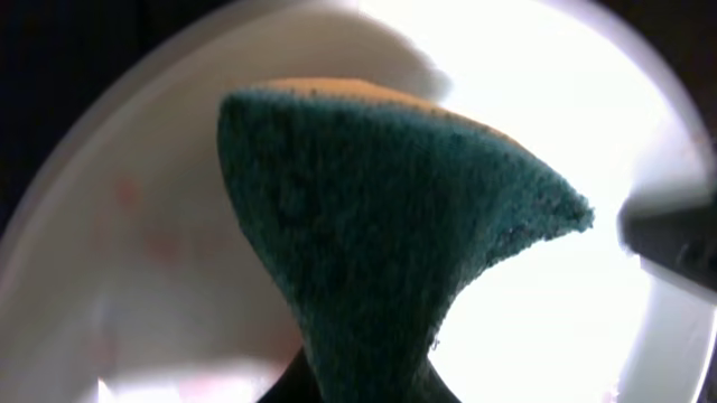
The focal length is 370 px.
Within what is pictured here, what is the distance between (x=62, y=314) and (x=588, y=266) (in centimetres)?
15.6

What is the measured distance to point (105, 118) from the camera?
80mm

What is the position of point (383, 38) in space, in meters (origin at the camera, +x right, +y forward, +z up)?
(0.006, 0.092, 0.042)

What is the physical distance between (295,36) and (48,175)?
6.3cm

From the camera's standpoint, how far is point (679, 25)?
0.374ft

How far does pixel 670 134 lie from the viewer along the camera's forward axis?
4.34 inches

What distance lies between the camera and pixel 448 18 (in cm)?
9.5

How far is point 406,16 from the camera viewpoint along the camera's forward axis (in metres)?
0.092

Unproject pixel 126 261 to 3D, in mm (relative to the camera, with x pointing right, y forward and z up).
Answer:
(-58, 89, -15)

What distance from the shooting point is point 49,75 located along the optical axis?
7.6cm

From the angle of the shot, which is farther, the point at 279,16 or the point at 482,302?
the point at 482,302

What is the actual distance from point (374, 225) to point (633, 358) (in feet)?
0.448

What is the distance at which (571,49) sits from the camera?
0.102 metres

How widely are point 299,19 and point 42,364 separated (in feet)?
0.343

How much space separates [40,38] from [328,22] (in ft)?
0.199

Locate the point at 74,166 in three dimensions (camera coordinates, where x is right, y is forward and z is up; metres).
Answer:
(-0.064, 0.080, 0.008)

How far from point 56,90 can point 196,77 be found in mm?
28

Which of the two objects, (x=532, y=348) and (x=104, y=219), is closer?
(x=104, y=219)

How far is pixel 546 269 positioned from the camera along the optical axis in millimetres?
122

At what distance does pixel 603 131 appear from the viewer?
10.8 centimetres

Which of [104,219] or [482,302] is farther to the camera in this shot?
[482,302]
